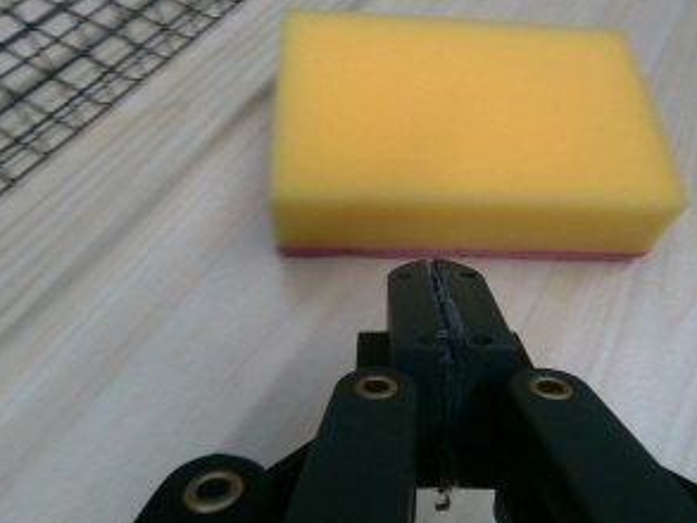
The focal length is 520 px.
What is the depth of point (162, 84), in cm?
17.6
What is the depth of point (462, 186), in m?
0.133
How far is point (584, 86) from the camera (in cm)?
15.5
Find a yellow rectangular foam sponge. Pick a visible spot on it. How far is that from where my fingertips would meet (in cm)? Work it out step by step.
Where the fingertips would meet: pixel (432, 298), depth ≈ 11.2 cm
Yellow rectangular foam sponge: pixel (472, 141), depth ≈ 14.0 cm
Forward = object depth - fingertip depth = 14.0 - 11.2 = 2.8 cm
Right of the fingertips ≈ 1.4 cm
Down from the fingertips ≈ -4.1 cm
Distance = √(forward² + right² + down²) = √(2.8² + 1.4² + (-4.1)²) = 5.2 cm
